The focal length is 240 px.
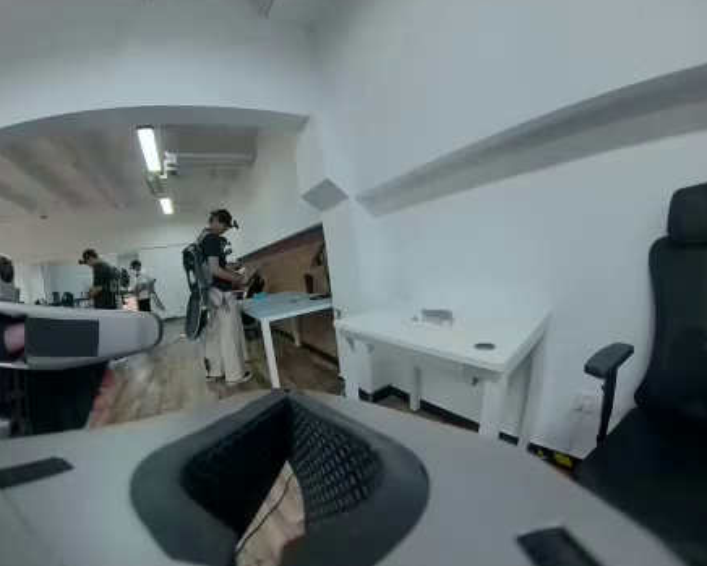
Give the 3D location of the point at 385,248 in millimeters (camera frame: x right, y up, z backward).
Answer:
(223, 235, -1724)

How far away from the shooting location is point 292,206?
2498mm

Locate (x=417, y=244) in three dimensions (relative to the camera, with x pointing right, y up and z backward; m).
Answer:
(0.395, 0.233, -1.509)

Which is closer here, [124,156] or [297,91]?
[297,91]

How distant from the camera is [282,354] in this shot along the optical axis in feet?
9.340

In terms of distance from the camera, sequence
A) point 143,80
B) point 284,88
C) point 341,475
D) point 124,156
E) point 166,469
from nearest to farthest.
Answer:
point 166,469, point 341,475, point 143,80, point 284,88, point 124,156

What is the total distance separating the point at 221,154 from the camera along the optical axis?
2.925m

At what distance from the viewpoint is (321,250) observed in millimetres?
2221

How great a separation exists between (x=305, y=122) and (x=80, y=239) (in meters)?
6.408

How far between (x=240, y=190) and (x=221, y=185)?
3.424 ft

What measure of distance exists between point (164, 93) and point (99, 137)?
2.752 meters

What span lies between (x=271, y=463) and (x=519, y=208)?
128.7 centimetres

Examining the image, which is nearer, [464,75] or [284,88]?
[464,75]

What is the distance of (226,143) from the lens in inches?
118.96

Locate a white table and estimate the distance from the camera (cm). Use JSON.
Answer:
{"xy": [428, 338], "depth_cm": 89.9}

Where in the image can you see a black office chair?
(702, 338)

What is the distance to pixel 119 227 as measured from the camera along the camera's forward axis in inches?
162.38

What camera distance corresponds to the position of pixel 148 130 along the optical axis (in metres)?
1.800

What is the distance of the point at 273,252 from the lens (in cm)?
339.0
